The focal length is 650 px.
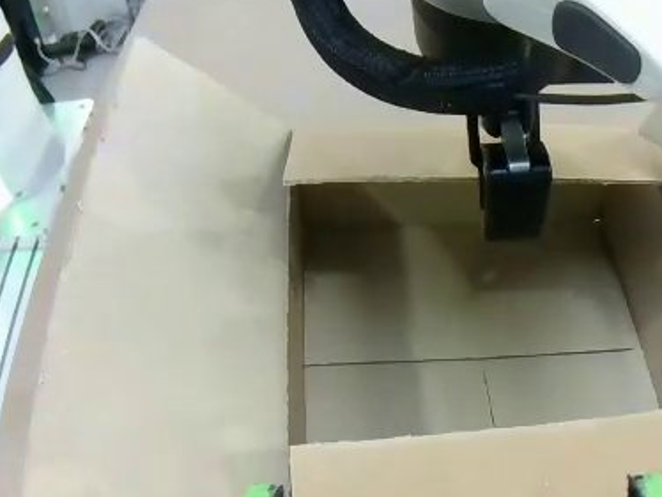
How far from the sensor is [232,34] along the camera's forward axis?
2.335 feet

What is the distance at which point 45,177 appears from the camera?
0.767 meters

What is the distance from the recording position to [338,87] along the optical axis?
616mm

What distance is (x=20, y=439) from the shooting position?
1.405ft

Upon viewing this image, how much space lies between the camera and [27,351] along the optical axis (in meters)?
0.475

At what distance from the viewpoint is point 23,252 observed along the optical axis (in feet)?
2.388

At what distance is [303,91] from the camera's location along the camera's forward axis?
2.032ft

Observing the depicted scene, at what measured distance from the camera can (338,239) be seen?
0.508m

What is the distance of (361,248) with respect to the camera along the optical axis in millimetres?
500

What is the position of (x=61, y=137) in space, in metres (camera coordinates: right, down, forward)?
(-0.359, -0.151, 0.802)

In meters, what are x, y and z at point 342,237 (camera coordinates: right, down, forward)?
(0.009, -0.009, 0.508)
